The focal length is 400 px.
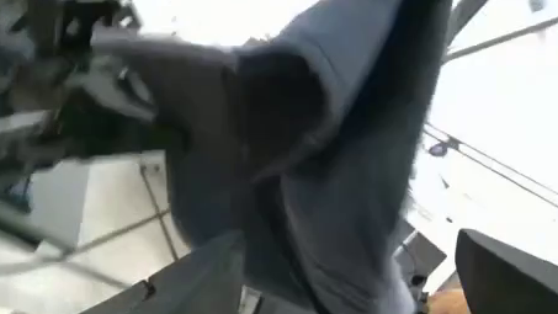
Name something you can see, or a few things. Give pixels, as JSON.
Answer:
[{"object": "blue hat", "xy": [322, 158]}]

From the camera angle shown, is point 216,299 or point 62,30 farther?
point 62,30

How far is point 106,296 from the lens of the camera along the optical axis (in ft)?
8.170

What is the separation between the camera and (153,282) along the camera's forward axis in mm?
75

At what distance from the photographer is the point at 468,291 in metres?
0.094

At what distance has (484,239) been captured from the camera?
9.1 cm

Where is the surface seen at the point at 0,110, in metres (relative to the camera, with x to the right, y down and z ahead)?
(-0.168, -0.028, 0.256)

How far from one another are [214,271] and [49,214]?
1.002 m

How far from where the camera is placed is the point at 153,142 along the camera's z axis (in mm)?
276

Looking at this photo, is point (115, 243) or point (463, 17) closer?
point (463, 17)

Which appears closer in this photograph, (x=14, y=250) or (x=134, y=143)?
(x=134, y=143)

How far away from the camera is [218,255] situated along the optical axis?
88 millimetres

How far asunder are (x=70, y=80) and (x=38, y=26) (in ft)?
0.205

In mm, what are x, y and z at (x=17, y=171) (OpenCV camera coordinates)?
(-165, 10, 266)

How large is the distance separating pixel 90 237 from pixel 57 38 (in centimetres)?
288.6

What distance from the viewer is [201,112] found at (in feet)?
0.782

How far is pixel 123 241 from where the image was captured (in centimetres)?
316.7

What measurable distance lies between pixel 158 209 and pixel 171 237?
476mm
